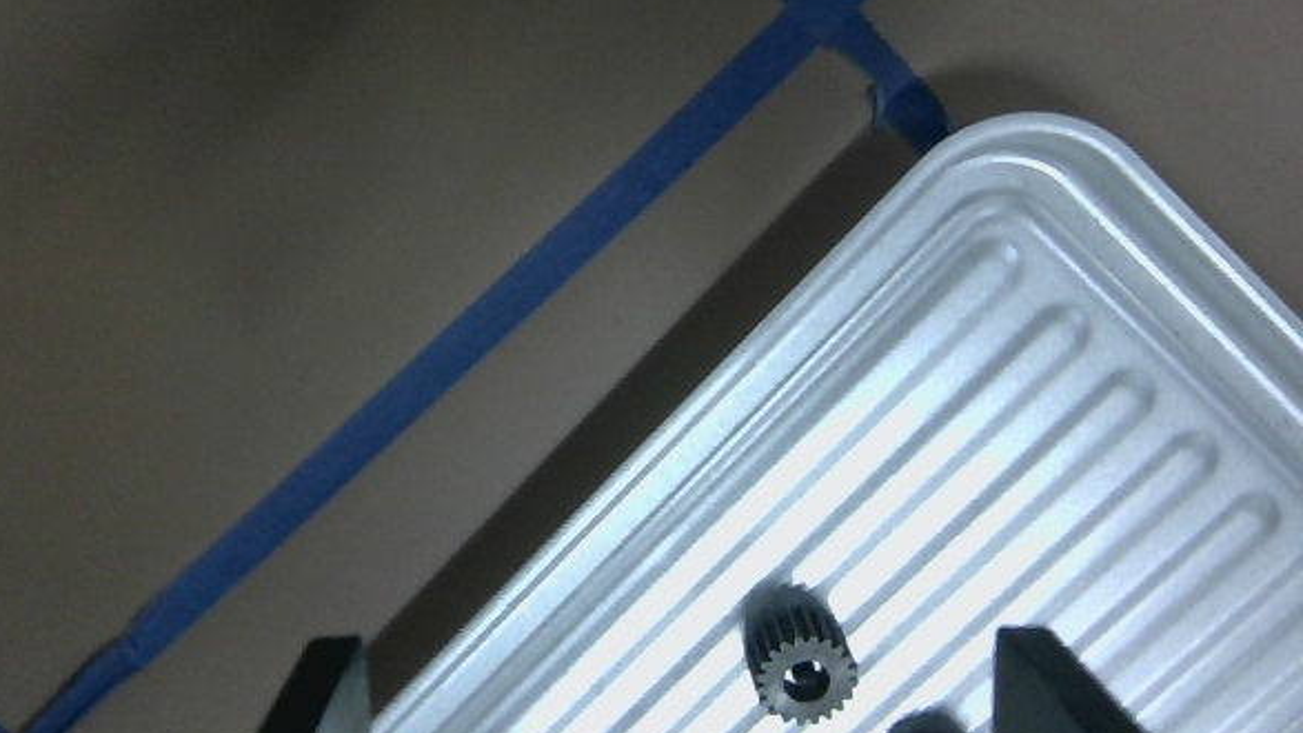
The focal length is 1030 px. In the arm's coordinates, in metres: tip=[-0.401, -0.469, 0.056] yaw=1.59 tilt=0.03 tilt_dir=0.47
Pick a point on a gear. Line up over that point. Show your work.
Gear: at (798, 651)
Where the gripper would land: (649, 515)
Error right in the image ≈ 0.029 m
Error up in the image ≈ -0.027 m
Image right, in the arm's axes = (cos(yaw), sin(yaw)) = (cos(1.59), sin(1.59)) = (-0.019, 1.000)
Image up, in the arm's axes = (-sin(yaw), cos(yaw)) = (-1.000, -0.019)
Move = error right * image right + error up * image up = 0.029 * (-0.019, 1.000) + (-0.027) * (-1.000, -0.019) = (0.026, 0.030) m
Target = tip + move = (-0.401, -0.469) + (0.026, 0.030) = (-0.375, -0.439) m
Distance to move = sqrt(0.026^2 + 0.030^2) = 0.040 m
Lined up already (within 0.02 m)? 0.040 >= 0.02, so no
